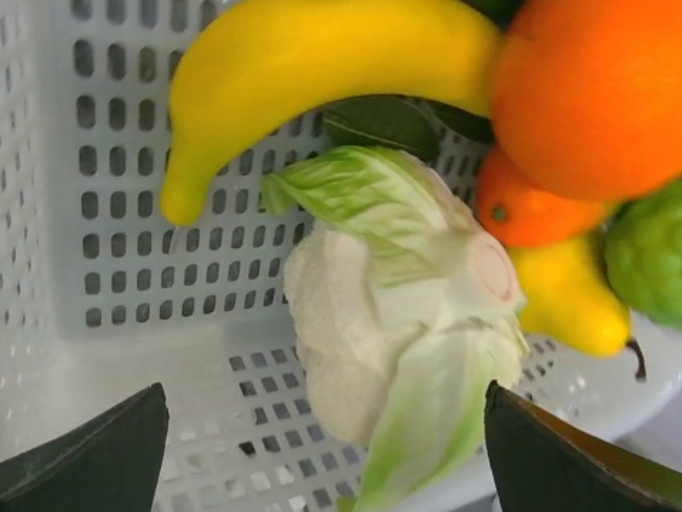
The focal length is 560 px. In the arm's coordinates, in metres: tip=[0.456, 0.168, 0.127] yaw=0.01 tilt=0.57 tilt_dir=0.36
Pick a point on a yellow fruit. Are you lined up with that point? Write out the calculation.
Yellow fruit: at (297, 49)
Where the gripper would land: (186, 240)
Gap right in the picture ≈ 0.033 m
Gap up in the picture ≈ 0.072 m
Picture right, in the arm's axes = (cos(yaw), sin(yaw)) = (cos(0.01), sin(0.01)) = (1.000, 0.010)
Picture up, in the arm's axes = (-sin(yaw), cos(yaw)) = (-0.010, 1.000)
Move = gap right × picture right + gap up × picture up = 0.033 × (1.000, 0.010) + 0.072 × (-0.010, 1.000) = (0.032, 0.072) m
New position = tip + move = (0.456, 0.168) + (0.032, 0.072) = (0.488, 0.240) m
Length of the move = √(0.032² + 0.072²) = 0.079 m
Lined up (within 0.02 m)? 0.079 ≥ 0.02, so no
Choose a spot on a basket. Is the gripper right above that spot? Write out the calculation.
Basket: at (40, 298)
Where the gripper would land: (186, 240)
Gap right in the picture ≈ -0.056 m
Gap up in the picture ≈ 0.002 m
Picture right, in the arm's axes = (cos(yaw), sin(yaw)) = (cos(0.01), sin(0.01)) = (1.000, 0.010)
Picture up, in the arm's axes = (-sin(yaw), cos(yaw)) = (-0.010, 1.000)
Move = gap right × picture right + gap up × picture up = -0.056 × (1.000, 0.010) + 0.002 × (-0.010, 1.000) = (-0.056, 0.001) m
New position = tip + move = (0.456, 0.168) + (-0.056, 0.001) = (0.400, 0.169) m
Length of the move = √((-0.056)² + 0.001²) = 0.056 m
Lined up (within 0.02 m)? 0.056 ≥ 0.02, so no
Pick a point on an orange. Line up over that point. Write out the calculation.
Orange: at (624, 82)
Where the gripper would land: (186, 240)
Gap right in the picture ≈ 0.101 m
Gap up in the picture ≈ 0.067 m
Picture right, in the arm's axes = (cos(yaw), sin(yaw)) = (cos(0.01), sin(0.01)) = (1.000, 0.010)
Picture up, in the arm's axes = (-sin(yaw), cos(yaw)) = (-0.010, 1.000)
Move = gap right × picture right + gap up × picture up = 0.101 × (1.000, 0.010) + 0.067 × (-0.010, 1.000) = (0.100, 0.068) m
New position = tip + move = (0.456, 0.168) + (0.100, 0.068) = (0.556, 0.236) m
Length of the move = √(0.100² + 0.068²) = 0.121 m
Lined up already (within 0.02 m)? 0.121 ≥ 0.02, so no
